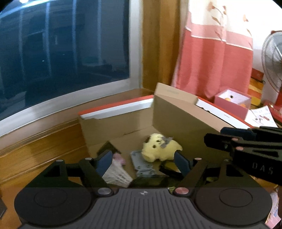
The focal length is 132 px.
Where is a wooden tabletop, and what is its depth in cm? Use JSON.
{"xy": [44, 155], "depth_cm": 28.0}
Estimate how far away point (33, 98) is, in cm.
29.8
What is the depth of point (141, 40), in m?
0.450
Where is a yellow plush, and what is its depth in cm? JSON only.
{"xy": [159, 147], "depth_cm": 32.1}
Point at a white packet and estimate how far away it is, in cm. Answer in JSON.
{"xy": [117, 173], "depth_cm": 25.0}
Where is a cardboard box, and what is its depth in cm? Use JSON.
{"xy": [113, 127], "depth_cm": 38.7}
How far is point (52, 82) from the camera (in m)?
0.326
